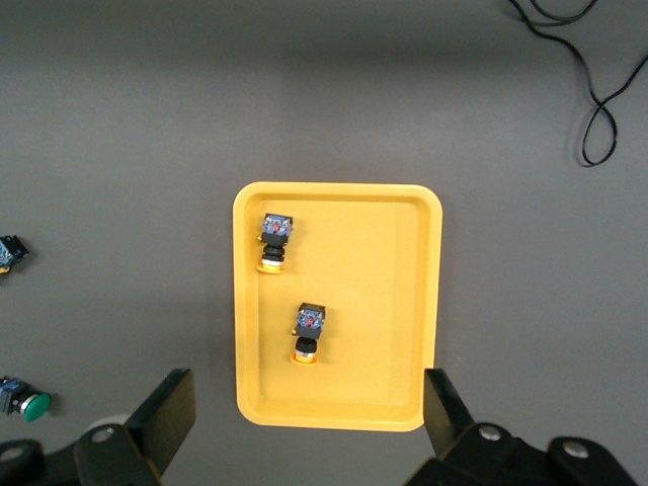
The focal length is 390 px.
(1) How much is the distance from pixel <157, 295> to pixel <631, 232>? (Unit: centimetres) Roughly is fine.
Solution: The segment joining pixel <157, 295> and pixel <631, 232> has a length of 65 centimeters.
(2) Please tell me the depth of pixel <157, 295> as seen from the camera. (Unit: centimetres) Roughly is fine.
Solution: The image puts pixel <157, 295> at a depth of 56 centimeters.
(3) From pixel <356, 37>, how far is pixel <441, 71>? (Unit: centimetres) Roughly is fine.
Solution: Measured in 3D, the distance from pixel <356, 37> to pixel <441, 71> is 12 centimeters.
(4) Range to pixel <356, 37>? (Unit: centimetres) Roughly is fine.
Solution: The depth of pixel <356, 37> is 50 centimeters.
